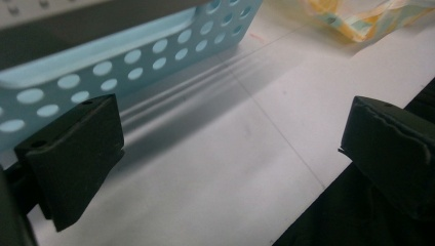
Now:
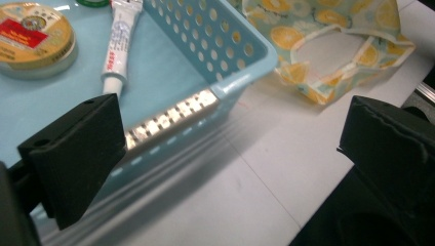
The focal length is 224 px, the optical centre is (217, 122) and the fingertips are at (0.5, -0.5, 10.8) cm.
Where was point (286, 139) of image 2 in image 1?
[310, 82]
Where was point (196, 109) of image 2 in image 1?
out of view
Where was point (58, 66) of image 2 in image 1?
out of view
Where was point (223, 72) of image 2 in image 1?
out of view
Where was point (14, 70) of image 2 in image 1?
out of view
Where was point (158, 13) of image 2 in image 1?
out of view
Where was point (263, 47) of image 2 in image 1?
out of view
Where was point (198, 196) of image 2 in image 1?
[194, 141]
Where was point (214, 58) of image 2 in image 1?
out of view
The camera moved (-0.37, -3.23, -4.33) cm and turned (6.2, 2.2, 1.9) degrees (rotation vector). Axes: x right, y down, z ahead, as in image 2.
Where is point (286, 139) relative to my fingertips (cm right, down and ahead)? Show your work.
In image 1: (310, 82)
Lens distortion: small
Corrected for the turn = (310, 82) rotated by (-6.2, -2.2, -1.9) degrees = (298, 104)
Disparity in y = 104 - 139 = -35 px
Pixels from centre = 104 - 122 = -18 px
Depth = (focal length × move down - pixels from centre × move ahead) / disparity = (224 × (-3.23) - (-18) × (-4.33)) / (-35) = (-723.52 - 77.94) / (-35) = -801.46 / (-35) = 22.9 cm
Right of the camera = (x - centre x) × depth / focal length = (286 - 217) × 22.9 / 224 = 7.1 cm
Down from the camera = (y - centre y) × depth / focal length = (139 - 122) × 22.9 / 224 = 1.7 cm
Offset = (right, down, depth) - fingertips = (7.1, 1.7, 22.9) - (0.5, -0.5, 10.8) = (6.6, 2.2, 12.1) cm
If I closed now, would that point be between the fingertips? no
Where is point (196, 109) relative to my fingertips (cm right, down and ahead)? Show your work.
In image 1: out of view, so can't triangulate
Depth ≈ 11.9 cm
Right of the camera = (x - centre x) × depth / focal length = (196 - 217) × 11.9 / 224 = -1.1 cm
Down from the camera = (y - centre y) × depth / focal length = (109 - 122) × 11.9 / 224 = -0.7 cm
Offset = (right, down, depth) - fingertips = (-1.1, -0.7, 11.9) - (0.5, -0.5, 10.8) = (-1.6, -0.2, 1.1) cm
If I closed now, would that point be between the fingertips? maybe
